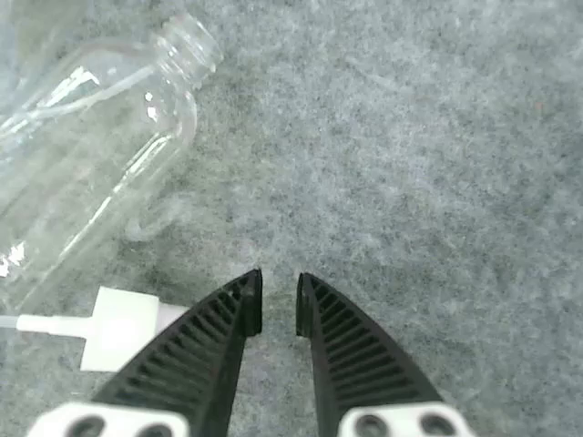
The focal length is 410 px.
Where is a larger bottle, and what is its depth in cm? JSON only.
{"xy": [89, 143], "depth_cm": 14.8}
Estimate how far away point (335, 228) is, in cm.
14.2
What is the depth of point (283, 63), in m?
0.15
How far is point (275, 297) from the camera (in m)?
0.14
